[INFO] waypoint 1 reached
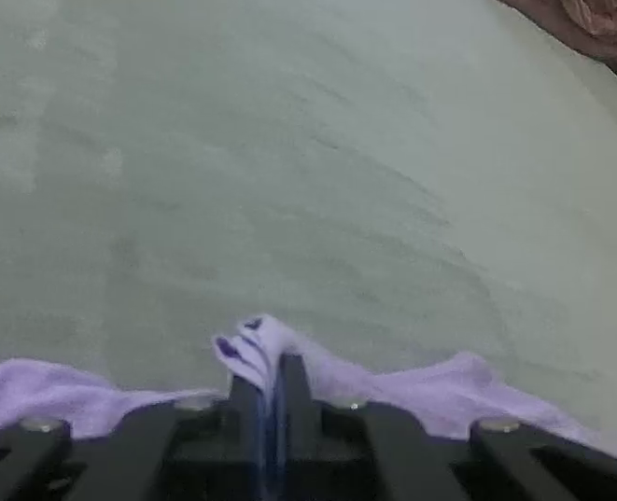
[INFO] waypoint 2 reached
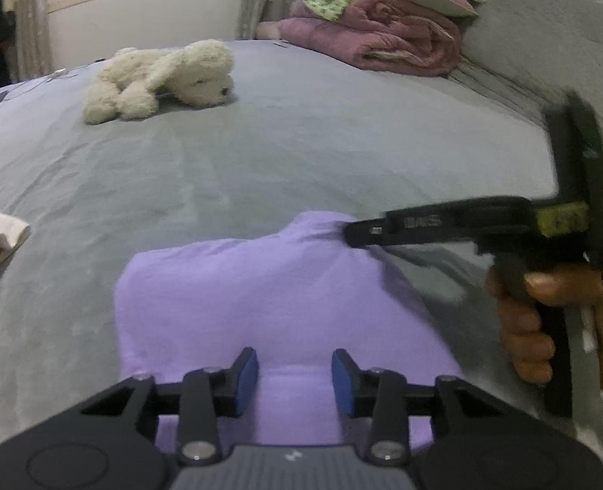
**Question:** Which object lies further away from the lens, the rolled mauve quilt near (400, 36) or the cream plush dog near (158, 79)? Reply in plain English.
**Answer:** Out of the rolled mauve quilt near (400, 36) and the cream plush dog near (158, 79), the one further from the camera is the rolled mauve quilt.

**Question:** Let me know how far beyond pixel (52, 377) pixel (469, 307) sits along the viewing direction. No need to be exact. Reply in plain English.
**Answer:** The distance from the camera to pixel (469, 307) minus the distance to pixel (52, 377) comes out to 0.08 meters.

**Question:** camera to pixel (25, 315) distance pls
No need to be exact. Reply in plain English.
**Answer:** Along the camera's viewing axis, pixel (25, 315) is 0.16 meters out.

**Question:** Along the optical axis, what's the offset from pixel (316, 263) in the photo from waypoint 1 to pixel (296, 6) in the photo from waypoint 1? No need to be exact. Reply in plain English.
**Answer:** The range offset of pixel (296, 6) in the photo from waypoint 1 beyond pixel (316, 263) in the photo from waypoint 1 is 0.18 meters.

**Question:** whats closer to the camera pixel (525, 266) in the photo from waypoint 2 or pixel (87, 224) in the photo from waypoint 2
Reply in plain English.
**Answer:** Out of pixel (525, 266) in the photo from waypoint 2 and pixel (87, 224) in the photo from waypoint 2, closest to the camera is pixel (525, 266) in the photo from waypoint 2.

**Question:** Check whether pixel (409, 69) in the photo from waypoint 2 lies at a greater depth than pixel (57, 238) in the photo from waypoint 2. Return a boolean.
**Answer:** true

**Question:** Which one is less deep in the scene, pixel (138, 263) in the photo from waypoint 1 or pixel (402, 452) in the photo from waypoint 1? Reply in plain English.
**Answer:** Checking pixel (138, 263) in the photo from waypoint 1 against pixel (402, 452) in the photo from waypoint 1, the one with less depth is pixel (402, 452) in the photo from waypoint 1.

